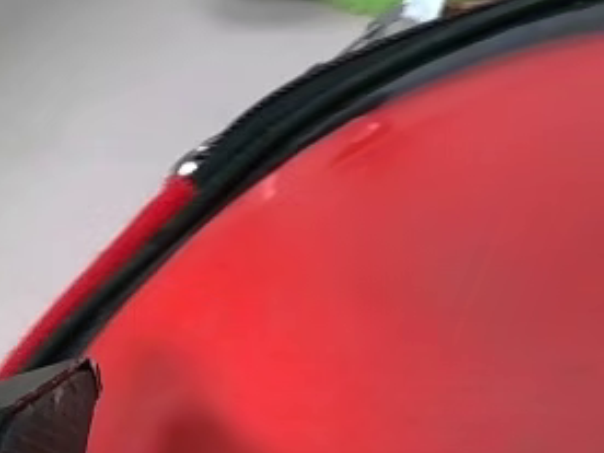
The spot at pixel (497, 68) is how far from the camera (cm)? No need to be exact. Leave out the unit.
14
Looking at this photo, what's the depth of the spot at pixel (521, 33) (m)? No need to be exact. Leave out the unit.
0.15
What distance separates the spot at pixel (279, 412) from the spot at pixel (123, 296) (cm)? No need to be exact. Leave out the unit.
3
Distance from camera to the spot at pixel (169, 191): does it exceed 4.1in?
Yes.
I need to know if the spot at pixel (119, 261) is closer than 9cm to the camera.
No.
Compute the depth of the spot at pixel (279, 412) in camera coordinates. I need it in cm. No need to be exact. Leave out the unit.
11
